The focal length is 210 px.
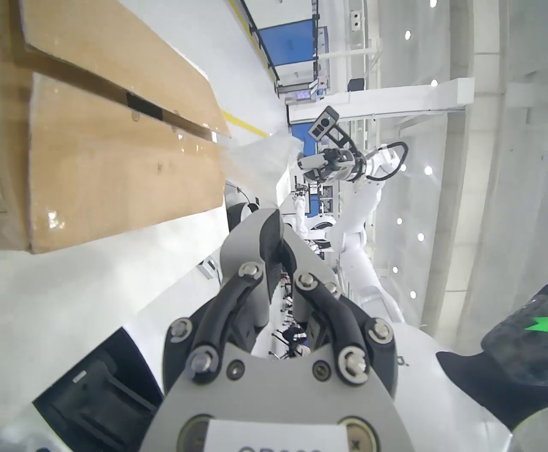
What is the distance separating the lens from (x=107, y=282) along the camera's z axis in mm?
343

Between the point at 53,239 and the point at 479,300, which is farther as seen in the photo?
the point at 479,300

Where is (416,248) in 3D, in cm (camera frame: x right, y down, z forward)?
(387.8, 62.8, 568.8)

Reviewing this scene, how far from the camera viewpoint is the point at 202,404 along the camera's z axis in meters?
0.054

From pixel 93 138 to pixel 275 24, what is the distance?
3975mm

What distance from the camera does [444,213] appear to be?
16.053 ft

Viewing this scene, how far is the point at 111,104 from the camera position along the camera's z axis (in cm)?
16.0

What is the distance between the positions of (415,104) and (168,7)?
203.46 inches

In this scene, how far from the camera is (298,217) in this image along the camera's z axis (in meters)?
2.026

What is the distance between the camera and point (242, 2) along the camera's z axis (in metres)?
2.506

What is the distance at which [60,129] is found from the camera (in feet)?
0.420

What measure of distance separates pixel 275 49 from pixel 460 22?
391.9cm

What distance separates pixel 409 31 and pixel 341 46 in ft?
5.187

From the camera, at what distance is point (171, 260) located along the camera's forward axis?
0.504 metres

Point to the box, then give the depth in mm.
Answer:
[116, 141], 173 mm

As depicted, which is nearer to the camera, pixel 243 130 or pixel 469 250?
pixel 243 130

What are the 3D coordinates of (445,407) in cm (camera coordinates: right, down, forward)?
(25.6, 28.2, 28.2)

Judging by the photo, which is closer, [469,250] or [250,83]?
[250,83]
